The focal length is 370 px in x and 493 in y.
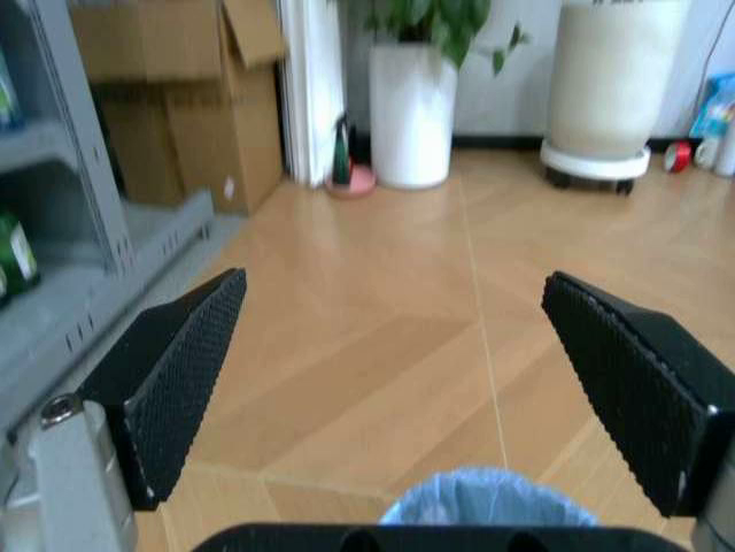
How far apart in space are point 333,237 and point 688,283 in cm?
101.0

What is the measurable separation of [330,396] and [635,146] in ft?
4.464

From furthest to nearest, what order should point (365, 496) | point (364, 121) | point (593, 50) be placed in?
point (364, 121) > point (593, 50) > point (365, 496)

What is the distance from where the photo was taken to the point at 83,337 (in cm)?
76.0

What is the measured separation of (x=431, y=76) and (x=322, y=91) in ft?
1.399

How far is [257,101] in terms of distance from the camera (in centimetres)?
137.4

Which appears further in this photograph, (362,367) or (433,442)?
(362,367)

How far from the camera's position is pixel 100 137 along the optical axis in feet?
2.690

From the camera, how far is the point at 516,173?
1.664 meters

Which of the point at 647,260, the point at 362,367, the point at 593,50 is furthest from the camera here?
the point at 593,50

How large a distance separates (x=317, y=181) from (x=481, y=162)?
80.0cm

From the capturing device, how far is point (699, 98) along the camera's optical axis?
1.704 metres

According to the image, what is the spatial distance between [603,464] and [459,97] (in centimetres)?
156.2

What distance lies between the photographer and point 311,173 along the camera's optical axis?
1549mm

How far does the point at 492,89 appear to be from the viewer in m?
1.843

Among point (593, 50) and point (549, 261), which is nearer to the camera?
point (549, 261)

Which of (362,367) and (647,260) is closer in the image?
(362,367)

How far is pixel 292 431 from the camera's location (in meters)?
0.675

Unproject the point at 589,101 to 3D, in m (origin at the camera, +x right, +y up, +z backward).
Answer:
(0.820, 0.480, -1.342)

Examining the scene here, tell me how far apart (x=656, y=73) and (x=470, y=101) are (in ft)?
2.560

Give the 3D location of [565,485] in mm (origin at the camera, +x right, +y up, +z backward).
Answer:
(319, -246, -586)

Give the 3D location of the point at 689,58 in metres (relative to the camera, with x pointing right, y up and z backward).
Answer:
(1.459, 0.739, -1.659)

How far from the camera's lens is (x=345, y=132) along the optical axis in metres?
1.450
